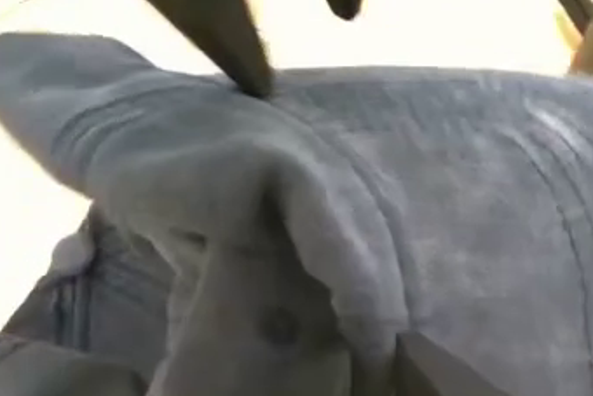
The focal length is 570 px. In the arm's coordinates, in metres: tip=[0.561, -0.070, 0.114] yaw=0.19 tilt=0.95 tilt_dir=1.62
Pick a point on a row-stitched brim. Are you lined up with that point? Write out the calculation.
Row-stitched brim: at (588, 239)
Going straight down, the gripper lands at: (378, 353)
Offset right in the picture ≈ 0.048 m
Offset up in the picture ≈ 0.029 m
Picture right, in the arm's axes = (cos(yaw), sin(yaw)) = (cos(0.19), sin(0.19)) = (0.982, 0.189)
Picture up, in the arm's axes = (-sin(yaw), cos(yaw)) = (-0.189, 0.982)
Move = offset right × picture right + offset up × picture up = 0.048 × (0.982, 0.189) + 0.029 × (-0.189, 0.982) = (0.042, 0.038) m
Goal = tip + move = (0.561, -0.070) + (0.042, 0.038) = (0.603, -0.032) m
Distance to move = √(0.042² + 0.038²) = 0.057 m
Lined up (within 0.02 m)? 0.057 ≥ 0.02, so no
